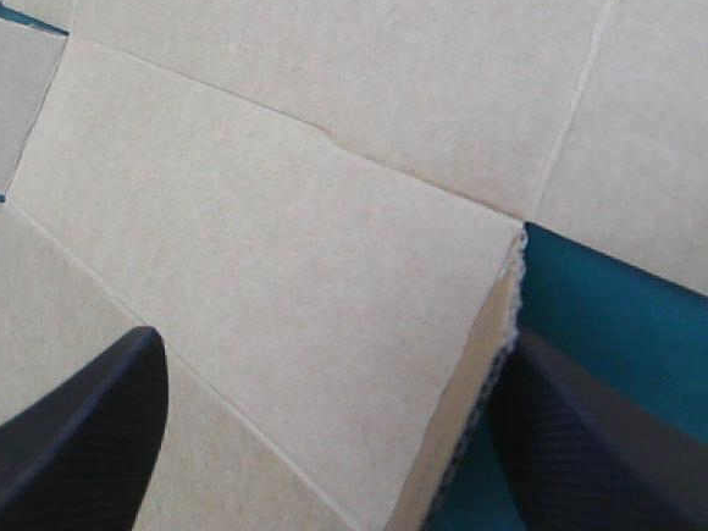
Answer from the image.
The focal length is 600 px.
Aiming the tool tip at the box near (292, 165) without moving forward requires 11 mm to the left and 9 mm up.
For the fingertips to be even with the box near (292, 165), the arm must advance 115 mm.
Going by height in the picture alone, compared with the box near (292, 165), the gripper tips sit lower.
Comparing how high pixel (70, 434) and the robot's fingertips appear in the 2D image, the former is lower.
